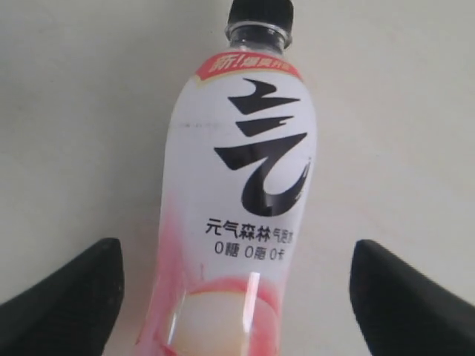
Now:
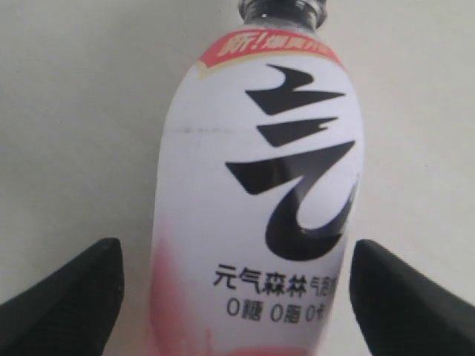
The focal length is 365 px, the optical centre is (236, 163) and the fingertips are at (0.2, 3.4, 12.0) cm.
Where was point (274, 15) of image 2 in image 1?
[252, 40]
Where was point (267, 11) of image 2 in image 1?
[246, 37]
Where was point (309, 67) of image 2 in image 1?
[274, 80]
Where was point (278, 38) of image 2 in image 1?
[252, 58]
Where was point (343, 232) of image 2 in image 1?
[298, 198]
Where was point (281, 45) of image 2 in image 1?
[254, 64]
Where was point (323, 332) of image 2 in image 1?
[283, 268]
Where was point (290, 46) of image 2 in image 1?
[261, 65]
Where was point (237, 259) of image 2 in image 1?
[221, 214]
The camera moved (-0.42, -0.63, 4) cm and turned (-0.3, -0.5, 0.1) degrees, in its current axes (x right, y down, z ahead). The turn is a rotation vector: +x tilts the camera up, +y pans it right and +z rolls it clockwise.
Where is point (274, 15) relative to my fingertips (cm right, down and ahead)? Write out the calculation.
Same point in image 1: (252, 40)
Lens distortion: small
Corrected for the turn = (252, 40) rotated by (0.3, 0.5, -0.1) degrees = (255, 38)
Shift in y = 38 - 15 = 23 px
Pixels from centre = 38 - 163 = -125 px
Depth = (focal length · move down - pixels from centre · move ahead) / shift = (365 · (-0.63) - (-125) · 4) / 23 = (-229.95 - (-500)) / 23 = 270.05 / 23 = 11.7 cm
Right of the camera = (x - centre x) · depth / focal length = (274 - 236) · 11.7 / 365 = 1.2 cm
Down from the camera = (y - centre y) · depth / focal length = (15 - 163) · 11.7 / 365 = -4.7 cm
From the fingertips = (right, down, depth) - fingertips = (1.2, -4.7, 11.7) - (0.2, 3.4, 12.0) = (1.0, -8.1, -0.3) cm
Is that point where the fingertips would close? no
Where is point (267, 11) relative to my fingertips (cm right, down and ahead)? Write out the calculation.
Same point in image 1: (246, 37)
Lens distortion: small
Corrected for the turn = (246, 37) rotated by (0.3, 0.5, -0.1) degrees = (249, 35)
Shift in y = 35 - 11 = 24 px
Pixels from centre = 35 - 163 = -128 px
Depth = (focal length · move down - pixels from centre · move ahead) / shift = (365 · (-0.63) - (-128) · 4) / 24 = (-229.95 - (-512)) / 24 = 282.05 / 24 = 11.8 cm
Right of the camera = (x - centre x) · depth / focal length = (267 - 236) · 11.8 / 365 = 1.0 cm
Down from the camera = (y - centre y) · depth / focal length = (11 - 163) · 11.8 / 365 = -4.9 cm
From the fingertips = (right, down, depth) - fingertips = (1.0, -4.9, 11.8) - (0.2, 3.4, 12.0) = (0.8, -8.3, -0.2) cm
Is that point where the fingertips would close? no
